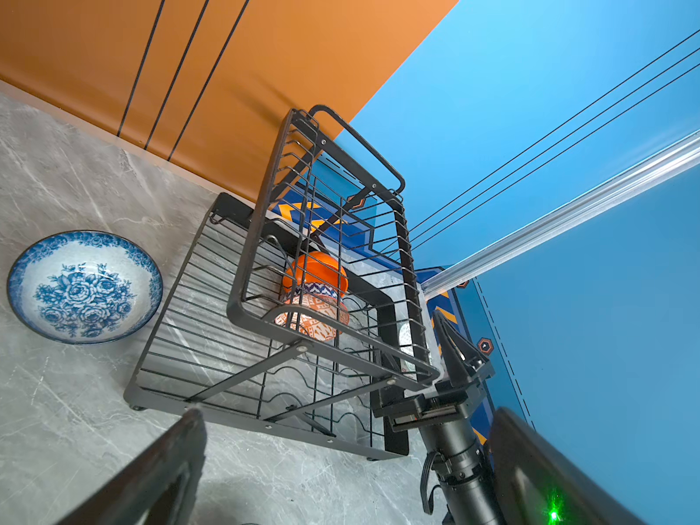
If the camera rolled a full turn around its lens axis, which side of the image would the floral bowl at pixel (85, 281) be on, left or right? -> left
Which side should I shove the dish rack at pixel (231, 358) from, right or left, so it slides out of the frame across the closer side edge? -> right
